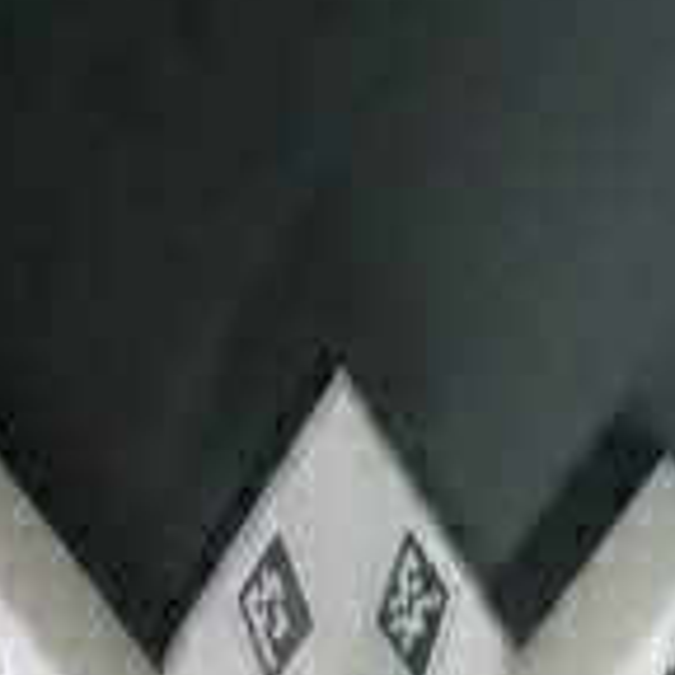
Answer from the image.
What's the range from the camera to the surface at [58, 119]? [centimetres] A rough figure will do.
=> Around 21 centimeters.
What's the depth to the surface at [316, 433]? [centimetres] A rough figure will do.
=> Roughly 23 centimeters.
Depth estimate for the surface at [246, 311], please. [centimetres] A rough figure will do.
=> About 23 centimeters.
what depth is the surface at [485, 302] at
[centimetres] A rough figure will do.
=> Somewhere near 23 centimeters.
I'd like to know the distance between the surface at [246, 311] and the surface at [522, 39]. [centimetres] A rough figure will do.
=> Around 9 centimeters.
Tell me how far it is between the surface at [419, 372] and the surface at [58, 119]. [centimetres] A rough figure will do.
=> Best guess: 12 centimeters.
